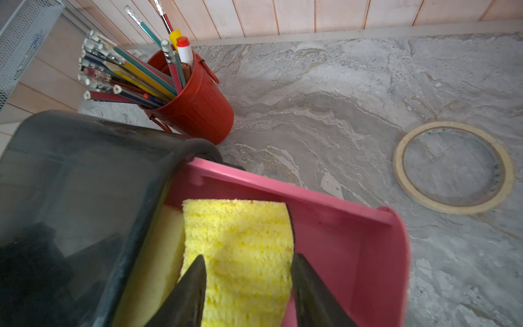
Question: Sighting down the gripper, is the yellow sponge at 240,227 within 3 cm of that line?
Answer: Yes.

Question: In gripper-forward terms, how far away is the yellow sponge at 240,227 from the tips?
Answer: Around 1.2 cm.

